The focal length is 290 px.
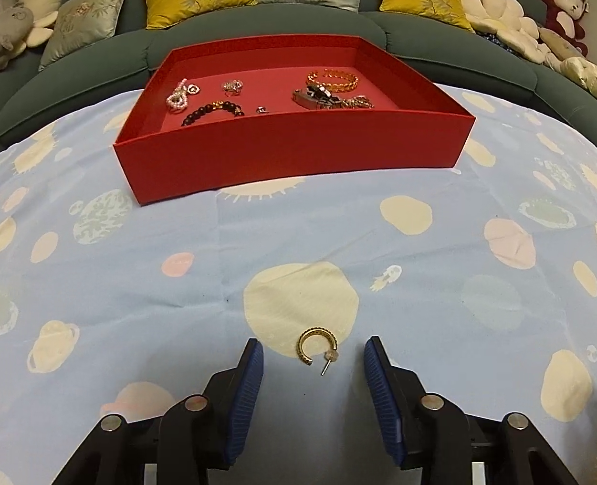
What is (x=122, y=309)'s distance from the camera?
5.27 inches

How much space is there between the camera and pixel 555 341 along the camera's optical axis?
0.120m

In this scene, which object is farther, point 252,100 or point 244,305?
point 252,100

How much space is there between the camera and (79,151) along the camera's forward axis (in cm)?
23.4

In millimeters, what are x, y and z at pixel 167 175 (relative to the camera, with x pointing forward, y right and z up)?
(168, -81, 43)

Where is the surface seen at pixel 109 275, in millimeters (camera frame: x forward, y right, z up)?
(147, -111, -16)

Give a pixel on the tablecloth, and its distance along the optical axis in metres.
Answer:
(123,287), 0.142 metres

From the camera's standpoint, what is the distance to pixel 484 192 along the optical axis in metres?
0.197

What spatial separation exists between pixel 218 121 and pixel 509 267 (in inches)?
7.63

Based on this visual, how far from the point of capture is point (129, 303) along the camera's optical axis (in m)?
0.136

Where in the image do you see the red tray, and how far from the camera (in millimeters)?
(294, 143), 172 millimeters

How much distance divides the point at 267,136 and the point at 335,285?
0.093 metres

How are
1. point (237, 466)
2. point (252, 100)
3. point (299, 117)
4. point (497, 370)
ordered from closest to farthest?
1. point (237, 466)
2. point (497, 370)
3. point (299, 117)
4. point (252, 100)

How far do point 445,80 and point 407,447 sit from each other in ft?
3.453

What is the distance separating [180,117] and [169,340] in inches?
8.54

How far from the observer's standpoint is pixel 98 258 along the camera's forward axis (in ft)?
0.505

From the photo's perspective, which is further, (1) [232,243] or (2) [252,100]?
(2) [252,100]

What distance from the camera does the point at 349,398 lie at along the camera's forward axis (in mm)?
110

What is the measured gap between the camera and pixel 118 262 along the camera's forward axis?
5.98 inches
